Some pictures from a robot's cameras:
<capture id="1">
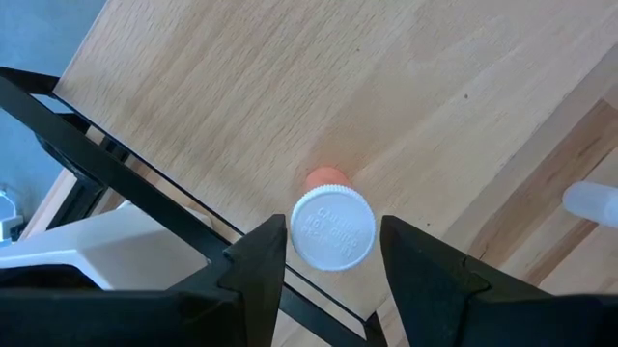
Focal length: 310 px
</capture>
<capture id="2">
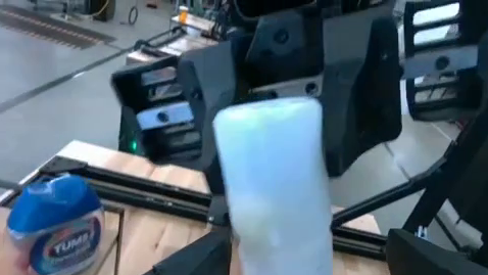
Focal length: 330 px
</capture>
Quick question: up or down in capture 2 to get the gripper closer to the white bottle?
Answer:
up
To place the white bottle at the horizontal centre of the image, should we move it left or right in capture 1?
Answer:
left
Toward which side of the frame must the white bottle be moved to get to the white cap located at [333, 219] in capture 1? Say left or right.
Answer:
left
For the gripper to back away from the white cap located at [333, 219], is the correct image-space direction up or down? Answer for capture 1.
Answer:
down
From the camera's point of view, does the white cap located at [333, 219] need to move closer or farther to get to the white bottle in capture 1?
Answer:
farther
